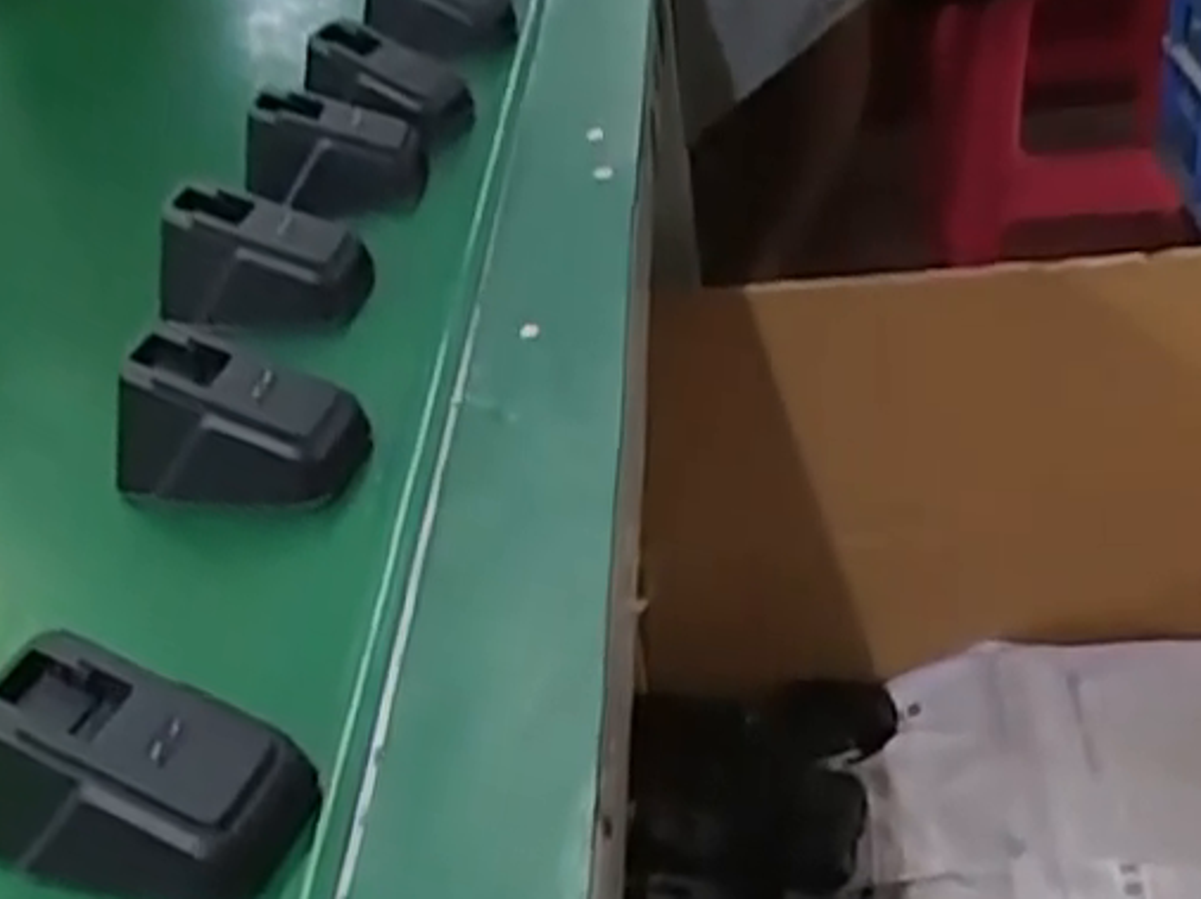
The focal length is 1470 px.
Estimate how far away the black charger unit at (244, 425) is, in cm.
43.0
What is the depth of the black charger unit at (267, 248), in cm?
51.5
